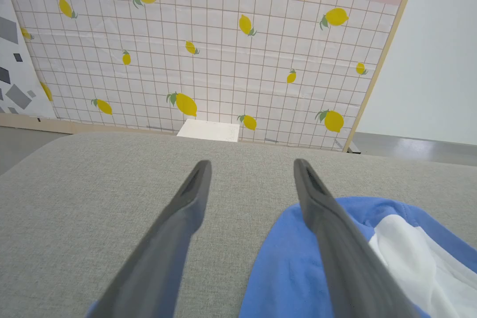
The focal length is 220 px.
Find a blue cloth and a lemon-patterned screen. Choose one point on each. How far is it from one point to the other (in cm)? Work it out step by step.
Blue cloth: pixel (284, 270), depth ≈ 18.3 cm
Lemon-patterned screen: pixel (210, 66), depth ≈ 76.9 cm
Offset across the image ≈ 43.1 cm
Depth offset = 76.9 − 18.3 = 58.6 cm
Straight-line distance = √(offset across the image² + depth offset²) = √(43.1² + 58.6²) = 72.7 cm
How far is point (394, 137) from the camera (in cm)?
111.3
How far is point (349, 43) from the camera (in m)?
0.708
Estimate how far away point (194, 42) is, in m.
0.724
